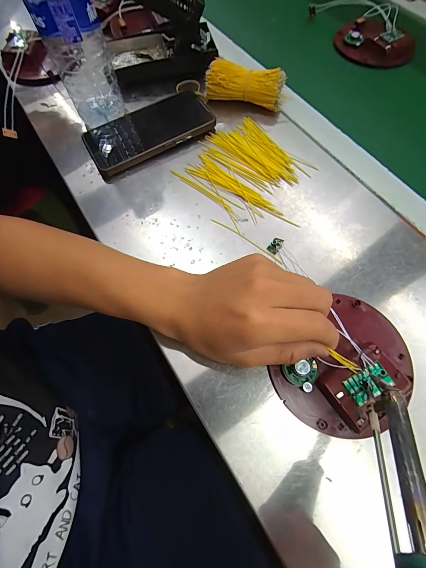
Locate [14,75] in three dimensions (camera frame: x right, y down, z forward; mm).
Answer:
(-318, -335, 435)

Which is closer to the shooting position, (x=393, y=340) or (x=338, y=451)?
(x=393, y=340)

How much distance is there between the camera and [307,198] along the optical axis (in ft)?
1.03

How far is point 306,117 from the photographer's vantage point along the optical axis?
1.174ft

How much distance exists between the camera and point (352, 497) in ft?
1.06

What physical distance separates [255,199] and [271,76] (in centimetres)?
17.2

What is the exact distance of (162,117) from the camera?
472 millimetres

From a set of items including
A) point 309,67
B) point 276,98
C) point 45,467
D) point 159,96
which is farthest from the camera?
point 309,67

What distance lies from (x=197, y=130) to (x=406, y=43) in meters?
0.35

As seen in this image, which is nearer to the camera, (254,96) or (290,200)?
(290,200)

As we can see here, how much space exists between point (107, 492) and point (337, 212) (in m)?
0.42

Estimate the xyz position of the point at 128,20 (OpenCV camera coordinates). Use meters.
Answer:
(-0.138, -0.432, 0.444)

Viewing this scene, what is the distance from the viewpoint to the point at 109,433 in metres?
0.36

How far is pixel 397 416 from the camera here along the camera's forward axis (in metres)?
0.17

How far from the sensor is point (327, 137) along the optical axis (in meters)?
0.35

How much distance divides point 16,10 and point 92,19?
21.56 inches

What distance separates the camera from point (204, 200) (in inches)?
12.61

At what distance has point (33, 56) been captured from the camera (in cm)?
43.0

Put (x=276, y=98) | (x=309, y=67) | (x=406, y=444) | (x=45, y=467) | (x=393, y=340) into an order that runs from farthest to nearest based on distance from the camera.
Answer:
(x=309, y=67)
(x=276, y=98)
(x=45, y=467)
(x=393, y=340)
(x=406, y=444)

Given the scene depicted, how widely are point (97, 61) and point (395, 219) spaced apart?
1.260 ft

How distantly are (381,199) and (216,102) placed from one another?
25.5 centimetres

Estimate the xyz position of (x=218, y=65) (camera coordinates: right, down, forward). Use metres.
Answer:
(0.007, -0.284, 0.351)

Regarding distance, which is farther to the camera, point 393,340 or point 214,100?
point 214,100
